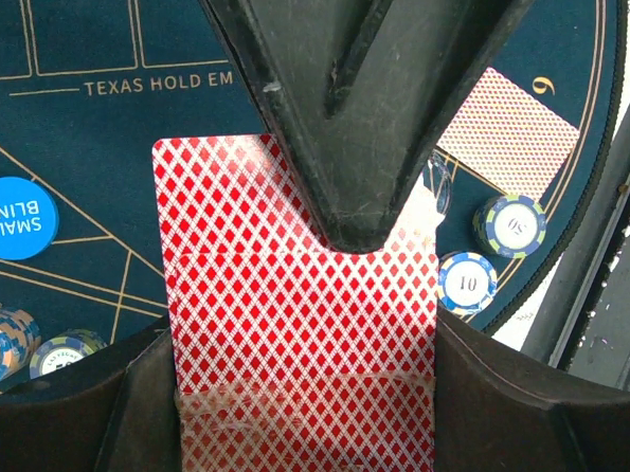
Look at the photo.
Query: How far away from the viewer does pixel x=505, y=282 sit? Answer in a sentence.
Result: That's 30.6 cm.
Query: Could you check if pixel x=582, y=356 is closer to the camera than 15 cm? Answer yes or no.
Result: No
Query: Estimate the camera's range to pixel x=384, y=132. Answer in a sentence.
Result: That's 9.1 cm.
